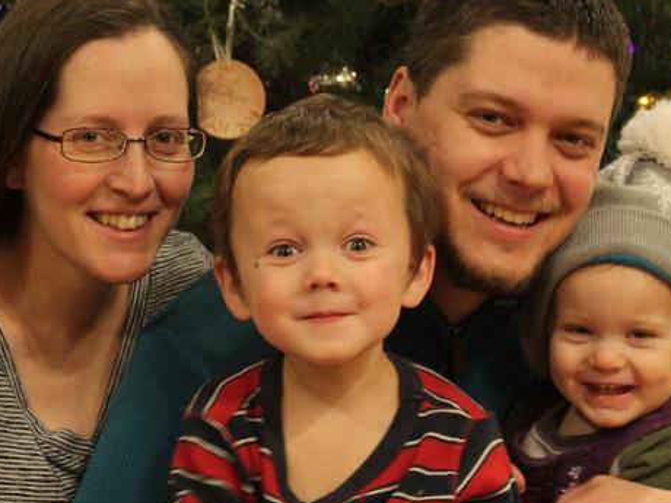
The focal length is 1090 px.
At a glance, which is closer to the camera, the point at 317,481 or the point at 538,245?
the point at 317,481

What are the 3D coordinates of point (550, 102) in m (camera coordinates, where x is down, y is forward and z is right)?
(-0.19, 1.40, 0.28)

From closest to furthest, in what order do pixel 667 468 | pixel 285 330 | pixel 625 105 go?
pixel 285 330 < pixel 667 468 < pixel 625 105

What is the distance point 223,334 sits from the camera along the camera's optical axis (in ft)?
4.82

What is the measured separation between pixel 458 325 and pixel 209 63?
857 mm

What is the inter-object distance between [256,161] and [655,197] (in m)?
0.58

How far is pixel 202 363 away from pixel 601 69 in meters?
0.66

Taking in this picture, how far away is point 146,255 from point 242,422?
38 cm

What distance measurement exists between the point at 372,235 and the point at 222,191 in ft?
0.63

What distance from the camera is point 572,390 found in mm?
1372

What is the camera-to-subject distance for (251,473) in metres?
1.12

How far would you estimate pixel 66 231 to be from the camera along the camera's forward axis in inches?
56.1

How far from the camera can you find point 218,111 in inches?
80.9

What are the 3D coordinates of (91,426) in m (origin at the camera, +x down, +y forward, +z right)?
(0.24, 1.51, -0.34)

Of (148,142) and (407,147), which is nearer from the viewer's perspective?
(407,147)

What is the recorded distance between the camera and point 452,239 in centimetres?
146

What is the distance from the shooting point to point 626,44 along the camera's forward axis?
1.49 meters

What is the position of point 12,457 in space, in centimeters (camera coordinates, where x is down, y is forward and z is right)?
(27, 141, -42)

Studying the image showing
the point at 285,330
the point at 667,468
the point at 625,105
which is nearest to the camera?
the point at 285,330

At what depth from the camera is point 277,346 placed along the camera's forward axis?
1.13 m

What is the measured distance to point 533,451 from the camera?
56.0 inches

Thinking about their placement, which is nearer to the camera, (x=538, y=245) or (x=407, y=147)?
(x=407, y=147)

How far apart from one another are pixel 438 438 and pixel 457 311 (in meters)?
0.43
